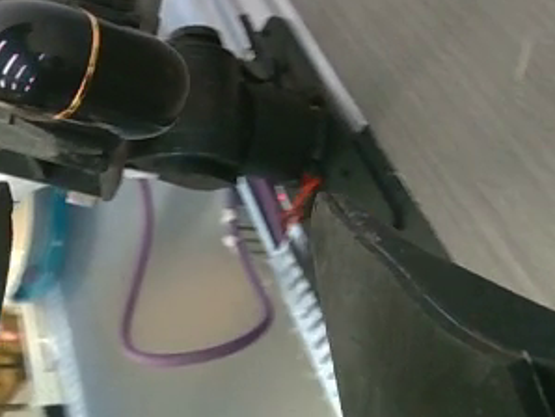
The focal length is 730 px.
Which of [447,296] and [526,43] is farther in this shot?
[526,43]

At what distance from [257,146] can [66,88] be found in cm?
31.8

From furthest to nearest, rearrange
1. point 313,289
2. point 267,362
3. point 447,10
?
1. point 267,362
2. point 313,289
3. point 447,10

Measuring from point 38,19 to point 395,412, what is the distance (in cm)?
8.8

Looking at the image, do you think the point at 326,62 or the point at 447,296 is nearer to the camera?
the point at 447,296

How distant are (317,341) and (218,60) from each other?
7.85 inches

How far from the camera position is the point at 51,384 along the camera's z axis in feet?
2.713

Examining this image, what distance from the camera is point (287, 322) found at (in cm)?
52.0

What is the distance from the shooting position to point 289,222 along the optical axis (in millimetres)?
519

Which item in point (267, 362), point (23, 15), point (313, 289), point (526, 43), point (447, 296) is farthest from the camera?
point (267, 362)

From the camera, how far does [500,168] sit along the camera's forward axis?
0.394 metres

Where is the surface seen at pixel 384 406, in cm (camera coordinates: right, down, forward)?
(1.4, 2.7, 10.7)

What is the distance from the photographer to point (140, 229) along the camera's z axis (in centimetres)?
69.6

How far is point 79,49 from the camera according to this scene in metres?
0.127

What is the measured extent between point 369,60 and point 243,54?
0.136 metres

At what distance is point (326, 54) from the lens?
50.2 centimetres

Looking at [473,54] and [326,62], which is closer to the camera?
[473,54]

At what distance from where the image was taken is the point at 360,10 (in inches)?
18.83

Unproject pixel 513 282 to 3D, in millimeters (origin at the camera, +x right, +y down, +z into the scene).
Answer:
(115, 35, 387)

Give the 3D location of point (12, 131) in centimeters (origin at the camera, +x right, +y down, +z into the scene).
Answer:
(-6.2, -1.8, 16.2)

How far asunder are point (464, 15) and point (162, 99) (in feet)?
1.034

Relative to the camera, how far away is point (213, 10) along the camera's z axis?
61.7 centimetres
